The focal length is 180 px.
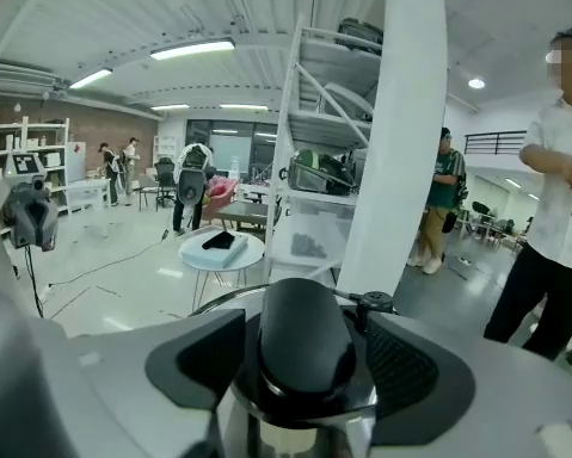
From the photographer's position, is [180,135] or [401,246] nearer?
[401,246]

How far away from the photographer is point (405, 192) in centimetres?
65.7

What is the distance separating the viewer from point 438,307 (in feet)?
4.095

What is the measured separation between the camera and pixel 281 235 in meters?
1.146

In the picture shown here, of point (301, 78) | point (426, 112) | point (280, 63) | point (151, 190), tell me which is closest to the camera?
point (426, 112)

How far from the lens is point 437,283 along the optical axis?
1600 millimetres

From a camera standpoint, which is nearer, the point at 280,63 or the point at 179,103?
the point at 280,63

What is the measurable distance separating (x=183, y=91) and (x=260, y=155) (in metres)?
2.925

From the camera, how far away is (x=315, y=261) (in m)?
1.119

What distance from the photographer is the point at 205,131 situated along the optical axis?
5423 mm

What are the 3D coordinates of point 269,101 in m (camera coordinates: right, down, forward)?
(-0.488, -3.217, 4.046)

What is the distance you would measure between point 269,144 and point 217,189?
3.159m

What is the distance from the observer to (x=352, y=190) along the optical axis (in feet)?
3.662

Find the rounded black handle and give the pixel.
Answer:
[305, 345]

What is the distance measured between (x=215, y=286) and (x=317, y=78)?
200.8 centimetres

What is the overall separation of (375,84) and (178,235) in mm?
3098

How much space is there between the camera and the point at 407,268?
6.242ft

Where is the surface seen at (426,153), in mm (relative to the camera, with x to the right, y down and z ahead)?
(583, -322, 590)
